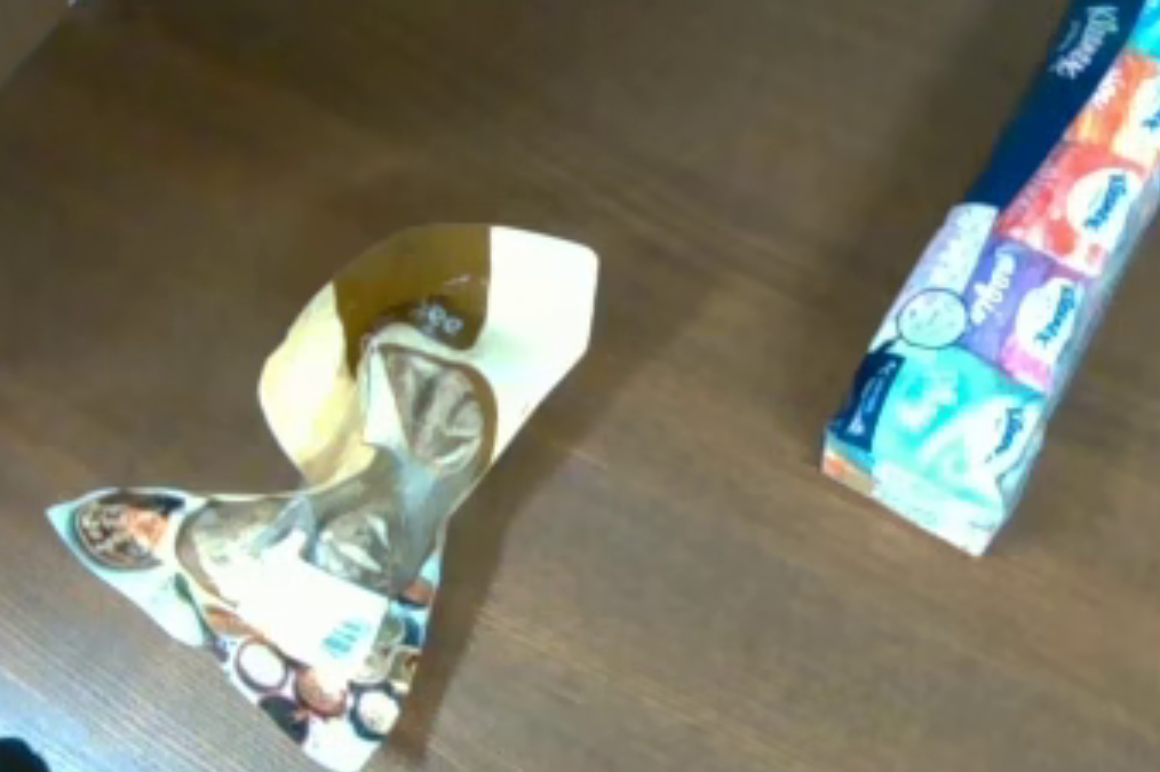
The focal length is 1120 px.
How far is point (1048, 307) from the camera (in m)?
0.417
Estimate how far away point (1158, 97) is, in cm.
45.0
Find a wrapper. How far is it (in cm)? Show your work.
Location: (286, 578)
Edge pixels: (199, 645), (546, 237)
Size in the image = √((546 - 199)² + (645 - 237)²) = 536 px
Actual size ≈ 19.9 cm
Distance = focal length × actual size / size in the image = 1120 × 19.9 / 536 = 41.6 cm
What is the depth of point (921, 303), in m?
0.421
